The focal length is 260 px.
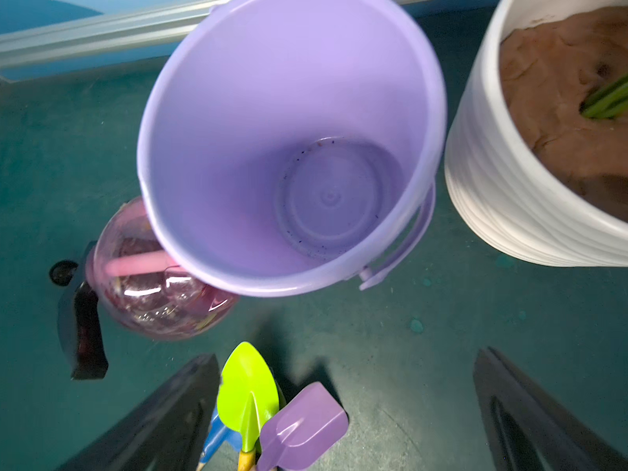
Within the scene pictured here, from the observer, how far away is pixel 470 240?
0.291m

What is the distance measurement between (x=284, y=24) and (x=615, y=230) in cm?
24.5

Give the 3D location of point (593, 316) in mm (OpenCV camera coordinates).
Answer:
(284, 77, 249)

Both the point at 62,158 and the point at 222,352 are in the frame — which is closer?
the point at 222,352

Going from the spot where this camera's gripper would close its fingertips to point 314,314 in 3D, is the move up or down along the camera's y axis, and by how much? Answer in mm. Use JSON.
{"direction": "down", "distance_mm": 42}

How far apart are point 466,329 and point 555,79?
0.749 feet

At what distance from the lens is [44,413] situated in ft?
1.312

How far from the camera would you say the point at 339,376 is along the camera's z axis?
30.7 centimetres

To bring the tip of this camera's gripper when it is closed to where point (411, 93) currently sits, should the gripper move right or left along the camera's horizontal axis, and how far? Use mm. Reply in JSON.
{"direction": "right", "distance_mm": 56}

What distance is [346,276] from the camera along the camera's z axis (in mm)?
147

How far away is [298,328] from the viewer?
0.328 metres

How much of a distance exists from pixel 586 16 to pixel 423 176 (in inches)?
8.37

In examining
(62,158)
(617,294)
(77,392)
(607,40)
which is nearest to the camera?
(607,40)

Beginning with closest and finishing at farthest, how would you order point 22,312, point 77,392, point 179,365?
1. point 179,365
2. point 77,392
3. point 22,312

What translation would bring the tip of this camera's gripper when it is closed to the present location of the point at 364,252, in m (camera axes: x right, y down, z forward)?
(0.015, -0.038, 0.047)

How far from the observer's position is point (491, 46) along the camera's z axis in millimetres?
147

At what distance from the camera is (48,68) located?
0.476 meters

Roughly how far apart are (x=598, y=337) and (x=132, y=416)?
1.236 ft

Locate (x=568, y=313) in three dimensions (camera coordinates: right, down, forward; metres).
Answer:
(0.263, 0.075, 0.256)

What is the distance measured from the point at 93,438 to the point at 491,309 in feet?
1.679

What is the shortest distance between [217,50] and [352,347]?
11.86 inches

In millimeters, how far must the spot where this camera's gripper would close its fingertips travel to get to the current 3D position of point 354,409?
243

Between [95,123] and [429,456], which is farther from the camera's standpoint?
[95,123]

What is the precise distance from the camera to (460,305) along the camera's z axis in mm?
283

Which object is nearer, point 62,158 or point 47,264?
point 47,264

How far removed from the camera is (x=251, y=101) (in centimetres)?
25.3

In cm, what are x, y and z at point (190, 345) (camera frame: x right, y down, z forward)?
(-15.6, 13.2, 36.0)
